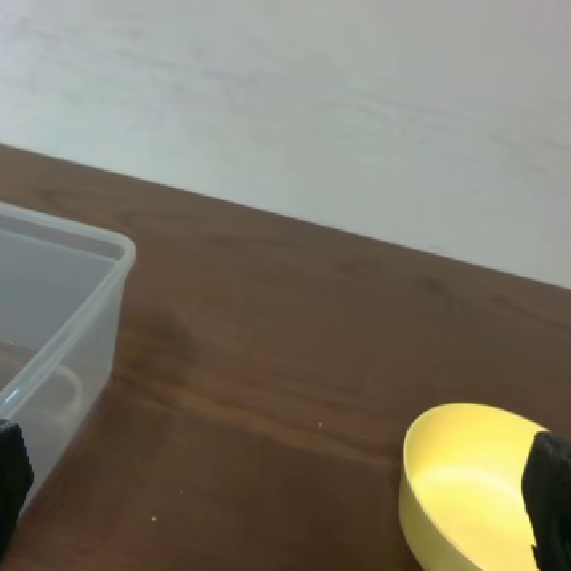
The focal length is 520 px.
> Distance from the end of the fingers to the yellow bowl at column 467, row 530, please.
25.3 cm
